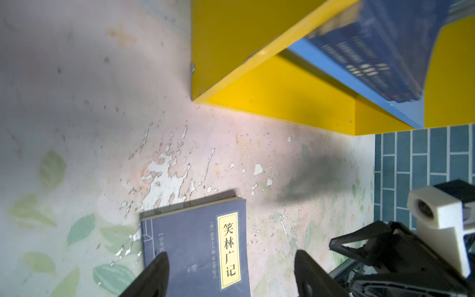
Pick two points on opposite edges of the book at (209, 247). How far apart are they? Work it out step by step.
Real size ≈ 13.3 cm
Opposite edges: (143, 251), (246, 246)
Apparent size = √((246 − 143)² + (251 − 246)²) = 103 px
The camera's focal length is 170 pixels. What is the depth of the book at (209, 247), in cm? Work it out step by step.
Depth = focal length × real size / apparent size = 170 × 13.3 / 103 = 22.0 cm
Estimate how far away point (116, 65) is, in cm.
16.6
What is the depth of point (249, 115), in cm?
26.8
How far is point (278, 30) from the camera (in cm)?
9.7
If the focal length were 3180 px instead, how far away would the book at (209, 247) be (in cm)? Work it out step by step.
Depth = focal length × real size / apparent size = 3180 × 13.3 / 103 = 410.6 cm
